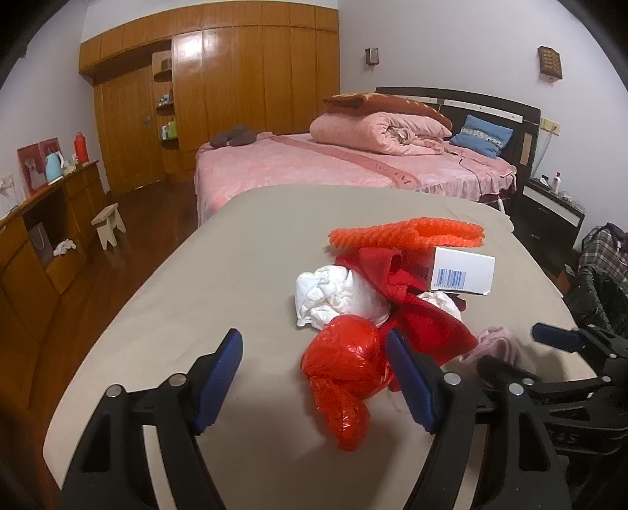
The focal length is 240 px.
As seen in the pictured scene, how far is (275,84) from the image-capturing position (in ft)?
7.970

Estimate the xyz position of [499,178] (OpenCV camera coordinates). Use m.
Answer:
(1.144, -0.546, 1.075)

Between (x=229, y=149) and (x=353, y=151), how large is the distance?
2.725 ft

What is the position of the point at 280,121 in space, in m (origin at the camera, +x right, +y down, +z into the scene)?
(-0.447, -1.954, 2.773)

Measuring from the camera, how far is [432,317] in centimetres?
13.6

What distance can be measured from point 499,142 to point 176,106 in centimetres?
326.9

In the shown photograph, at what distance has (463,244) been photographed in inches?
6.70

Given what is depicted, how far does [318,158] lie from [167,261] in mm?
858

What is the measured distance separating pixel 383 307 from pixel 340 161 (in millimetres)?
894

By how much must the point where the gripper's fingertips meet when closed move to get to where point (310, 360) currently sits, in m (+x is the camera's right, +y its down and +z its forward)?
(-0.002, 0.021, 0.005)

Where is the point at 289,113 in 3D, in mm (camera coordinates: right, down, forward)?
(-329, -2078, 2750)

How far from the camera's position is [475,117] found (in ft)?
4.317

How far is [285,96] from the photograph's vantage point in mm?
2586

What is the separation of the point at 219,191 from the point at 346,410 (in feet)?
2.262

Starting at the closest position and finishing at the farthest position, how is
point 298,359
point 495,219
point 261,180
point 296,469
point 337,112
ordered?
point 296,469 < point 298,359 < point 495,219 < point 261,180 < point 337,112

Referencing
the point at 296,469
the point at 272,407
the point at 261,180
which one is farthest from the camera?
the point at 261,180

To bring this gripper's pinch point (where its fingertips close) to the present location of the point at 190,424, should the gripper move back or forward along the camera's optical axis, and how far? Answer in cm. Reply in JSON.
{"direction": "back", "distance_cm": 7.4}

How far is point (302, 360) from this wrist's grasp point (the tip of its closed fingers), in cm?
2.9

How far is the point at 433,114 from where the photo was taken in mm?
1046

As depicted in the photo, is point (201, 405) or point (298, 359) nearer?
point (201, 405)

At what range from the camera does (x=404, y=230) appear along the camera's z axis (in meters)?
0.155

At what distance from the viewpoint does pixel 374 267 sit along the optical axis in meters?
0.158

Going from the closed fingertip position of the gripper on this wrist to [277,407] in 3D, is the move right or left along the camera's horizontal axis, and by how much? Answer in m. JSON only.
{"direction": "left", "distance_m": 0.024}

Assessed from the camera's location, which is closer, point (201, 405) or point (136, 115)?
point (201, 405)

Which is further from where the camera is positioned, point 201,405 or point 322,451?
point 322,451

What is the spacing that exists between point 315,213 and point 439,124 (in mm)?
1281

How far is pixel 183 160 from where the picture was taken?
2.496 meters
